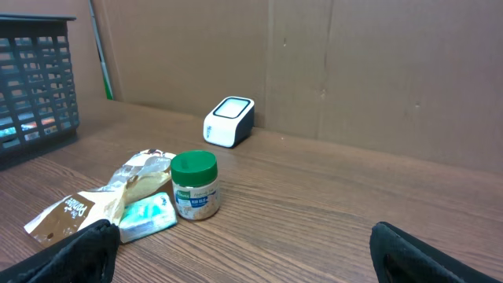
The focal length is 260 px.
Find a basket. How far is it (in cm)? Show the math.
Pixel: (39, 114)
Endpoints: (39, 15), (39, 145)
Span in the image = 145 - 15 = 130 px
Physical span ≈ 26.7 cm
Depth = focal length * physical span / span in the image = 260 * 26.7 / 130 = 53.4 cm
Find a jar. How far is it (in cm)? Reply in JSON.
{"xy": [194, 171], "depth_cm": 34.1}
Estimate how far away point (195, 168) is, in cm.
35.0
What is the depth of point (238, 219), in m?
0.38
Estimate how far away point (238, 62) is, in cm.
68.5
